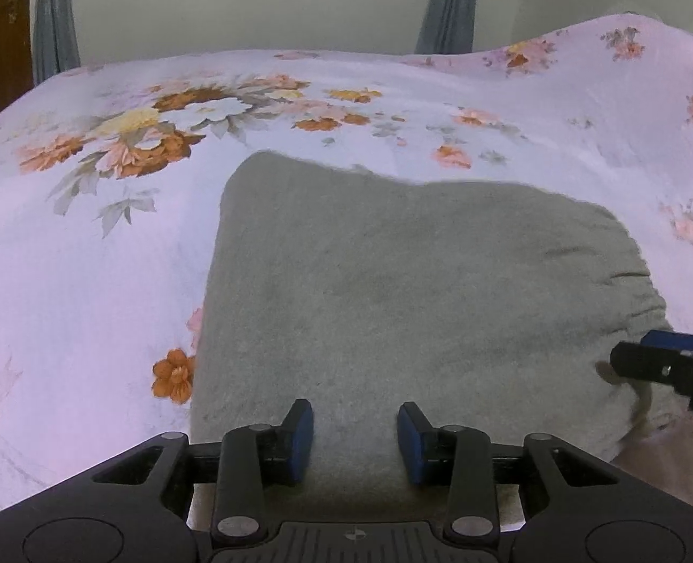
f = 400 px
Query: which of the surface at (367, 23) and the surface at (613, 328) does the camera see from farther away
Result: The surface at (367, 23).
Query: Looking at this photo, what's the depth of the surface at (55, 467)?
Result: 136 mm.
Query: Estimate, in the real 3D scene, the distance from the surface at (72, 558) to the surface at (367, 23).
Result: 2053 mm.
Query: Can you tell how far the surface at (72, 558) is from the camera?
Result: 40 mm.
